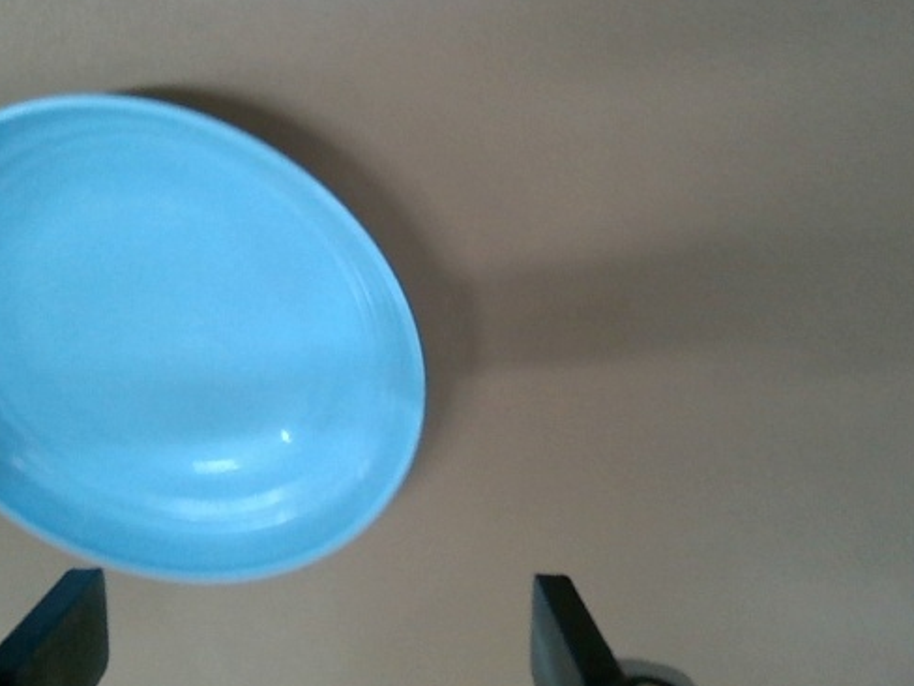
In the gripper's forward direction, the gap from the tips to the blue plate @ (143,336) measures 0.11 m.
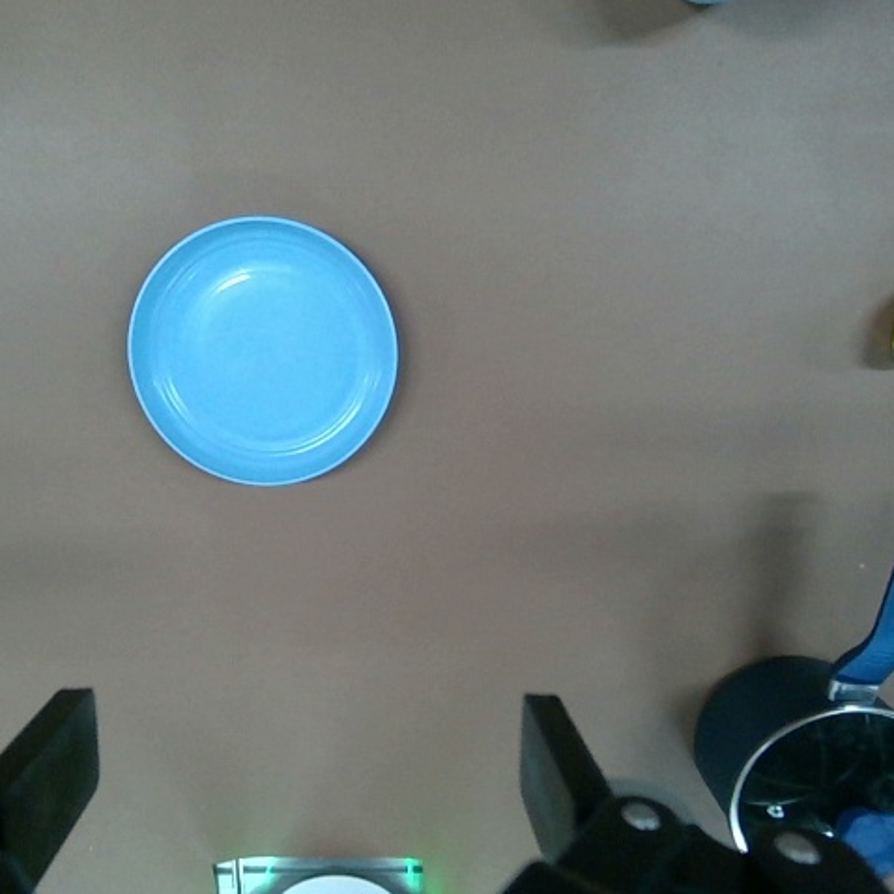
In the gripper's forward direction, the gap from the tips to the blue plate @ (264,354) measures 0.40 m.
